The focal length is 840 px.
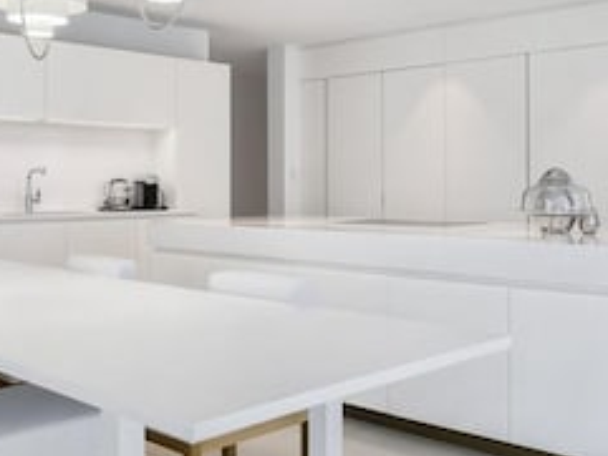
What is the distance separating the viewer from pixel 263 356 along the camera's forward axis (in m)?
1.92

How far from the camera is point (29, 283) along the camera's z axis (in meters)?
3.17

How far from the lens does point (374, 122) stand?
7.82m

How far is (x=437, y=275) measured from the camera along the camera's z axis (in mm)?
3580

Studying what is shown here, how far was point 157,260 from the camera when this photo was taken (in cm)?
478

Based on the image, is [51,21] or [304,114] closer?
[51,21]

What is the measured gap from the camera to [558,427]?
327 cm

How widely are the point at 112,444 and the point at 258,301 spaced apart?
870 millimetres

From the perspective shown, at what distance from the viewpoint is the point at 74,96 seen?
236 inches

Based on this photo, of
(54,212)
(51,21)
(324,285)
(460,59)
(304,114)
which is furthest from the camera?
(304,114)

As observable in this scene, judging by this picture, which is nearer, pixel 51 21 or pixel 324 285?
pixel 51 21

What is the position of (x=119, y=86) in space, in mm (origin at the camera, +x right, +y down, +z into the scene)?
(-1382, -1066, 6273)

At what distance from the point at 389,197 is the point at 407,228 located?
368 cm

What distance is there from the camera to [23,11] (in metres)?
2.73

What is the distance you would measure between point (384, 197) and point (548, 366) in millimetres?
4595

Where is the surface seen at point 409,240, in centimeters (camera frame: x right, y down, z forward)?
(46, 5, 363)

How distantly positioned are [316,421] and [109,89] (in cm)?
434

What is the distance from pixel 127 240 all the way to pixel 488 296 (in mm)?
3370

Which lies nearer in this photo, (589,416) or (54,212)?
(589,416)

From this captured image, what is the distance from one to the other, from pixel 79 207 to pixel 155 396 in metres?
5.18

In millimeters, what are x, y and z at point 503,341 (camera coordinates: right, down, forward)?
(477, 269, 2027)

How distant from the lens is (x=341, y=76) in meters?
8.07

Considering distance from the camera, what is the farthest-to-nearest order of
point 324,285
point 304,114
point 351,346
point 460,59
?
point 304,114 → point 460,59 → point 324,285 → point 351,346
